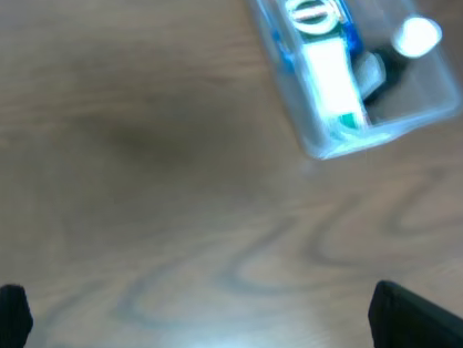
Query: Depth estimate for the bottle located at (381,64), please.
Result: 36.9 cm
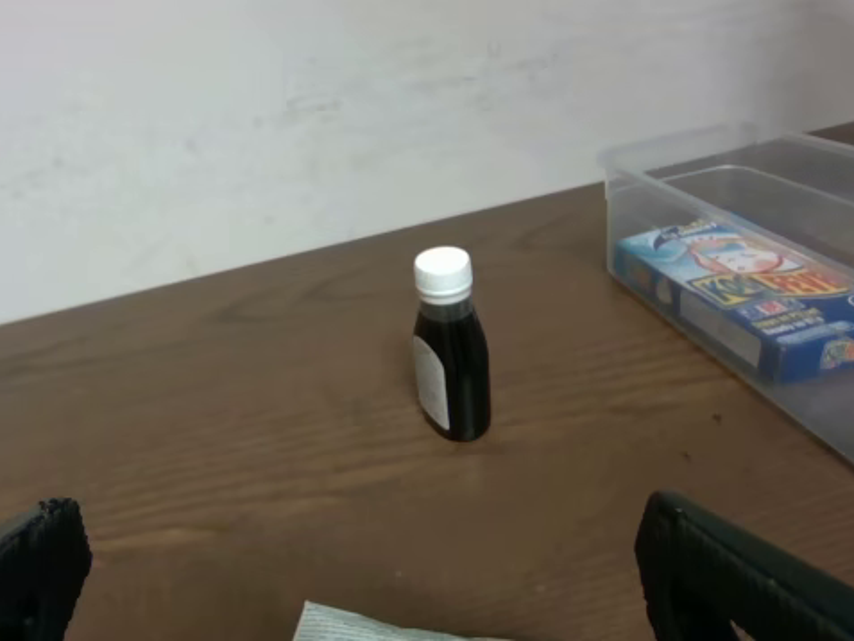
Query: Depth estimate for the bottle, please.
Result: 31.3 cm
